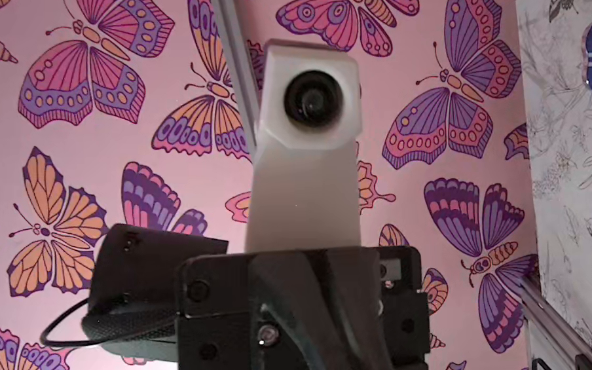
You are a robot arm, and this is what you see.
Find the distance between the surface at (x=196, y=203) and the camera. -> The surface at (x=196, y=203) sits about 30.0 in away.
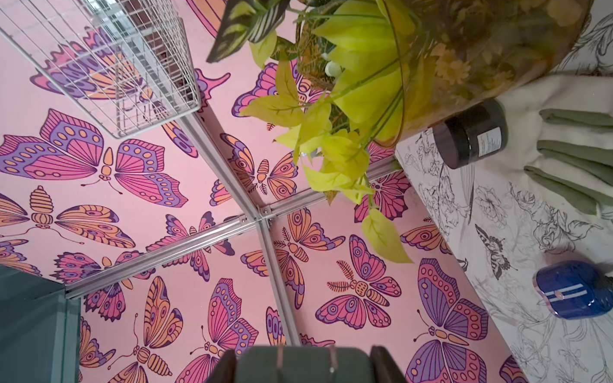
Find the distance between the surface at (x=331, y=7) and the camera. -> The surface at (x=331, y=7) sits about 10.8 in away.
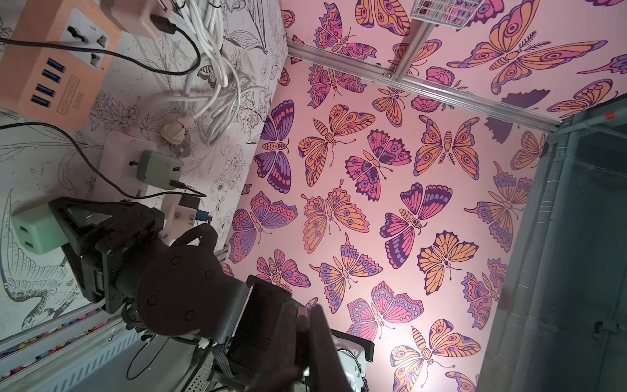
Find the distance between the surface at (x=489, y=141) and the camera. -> The surface at (x=489, y=141) sits about 29.8 in away.
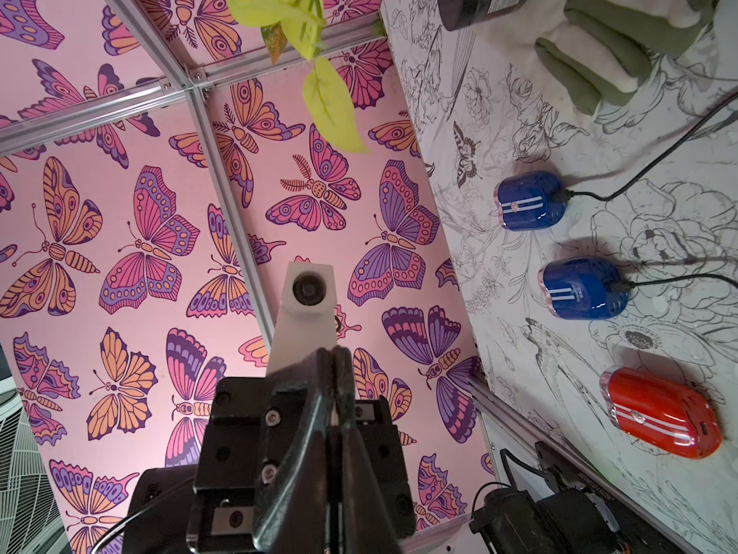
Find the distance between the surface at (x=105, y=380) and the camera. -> The surface at (x=105, y=380) sits about 24.1 in away.
